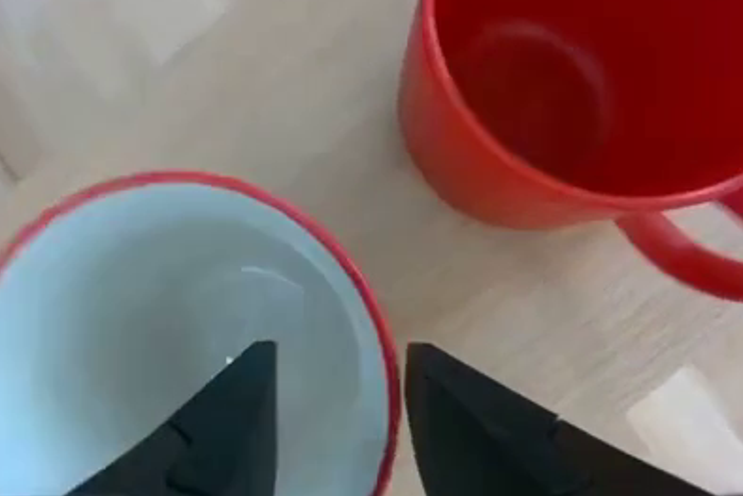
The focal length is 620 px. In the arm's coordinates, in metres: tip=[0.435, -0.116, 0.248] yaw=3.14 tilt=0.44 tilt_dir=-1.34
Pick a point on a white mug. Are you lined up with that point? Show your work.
White mug: pixel (170, 268)
Spot straight below the gripper: (365, 328)
Gap right in the image ≈ -0.042 m
Gap up in the image ≈ 0.021 m
Image right, in the arm's axes = (cos(yaw), sin(yaw)) = (cos(3.14), sin(3.14)) = (-1.000, 0.002)
Image up, in the arm's axes = (-sin(yaw), cos(yaw)) = (-0.002, -1.000)
Move = gap right · image right + gap up · image up = -0.042 · (-1.000, 0.002) + 0.021 · (-0.002, -1.000) = (0.042, -0.021) m
Target = tip + move = (0.435, -0.116) + (0.042, -0.021) = (0.477, -0.137) m
Length of the move = √(0.042² + (-0.021)²) = 0.047 m
Lined up (within 0.02 m)? 0.047 ≥ 0.02, so no
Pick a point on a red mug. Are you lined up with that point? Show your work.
Red mug: pixel (627, 49)
Spot straight below the gripper: (365, 328)
Gap right in the image ≈ 0.083 m
Gap up in the image ≈ 0.091 m
Image right, in the arm's axes = (cos(yaw), sin(yaw)) = (cos(3.14), sin(3.14)) = (-1.000, 0.002)
Image up, in the arm's axes = (-sin(yaw), cos(yaw)) = (-0.002, -1.000)
Move = gap right · image right + gap up · image up = 0.083 · (-1.000, 0.002) + 0.091 · (-0.002, -1.000) = (-0.083, -0.091) m
Target = tip + move = (0.435, -0.116) + (-0.083, -0.091) = (0.352, -0.207) m
Length of the move = √((-0.083)² + (-0.091)²) = 0.123 m
Lined up (within 0.02 m)? 0.123 ≥ 0.02, so no
